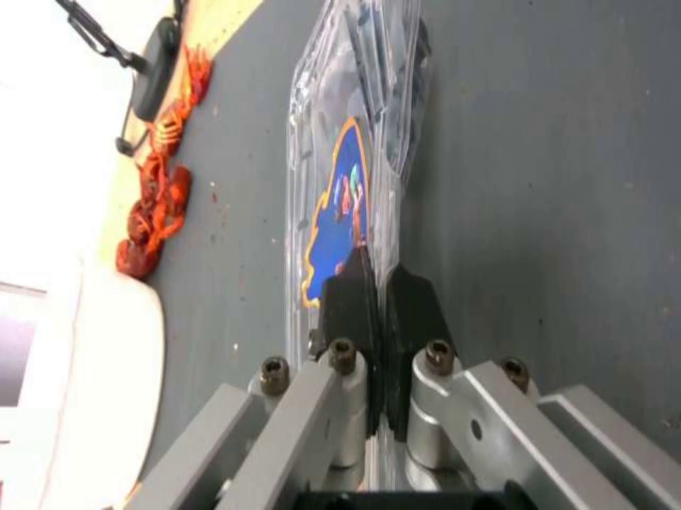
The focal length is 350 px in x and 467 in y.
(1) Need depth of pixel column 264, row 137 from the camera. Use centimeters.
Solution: About 31.8 centimeters.
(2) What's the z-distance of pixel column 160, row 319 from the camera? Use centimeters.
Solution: About 39.1 centimeters.
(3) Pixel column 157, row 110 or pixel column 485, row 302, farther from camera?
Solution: Pixel column 157, row 110.
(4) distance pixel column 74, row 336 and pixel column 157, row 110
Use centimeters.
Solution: About 39.8 centimeters.
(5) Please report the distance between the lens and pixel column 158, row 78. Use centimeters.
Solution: About 58.4 centimeters.
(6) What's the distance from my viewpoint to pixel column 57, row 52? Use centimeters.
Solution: About 84.9 centimeters.
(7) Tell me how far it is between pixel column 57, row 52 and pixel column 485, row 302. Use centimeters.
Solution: About 111.5 centimeters.
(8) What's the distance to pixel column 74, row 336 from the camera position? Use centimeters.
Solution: About 30.1 centimeters.
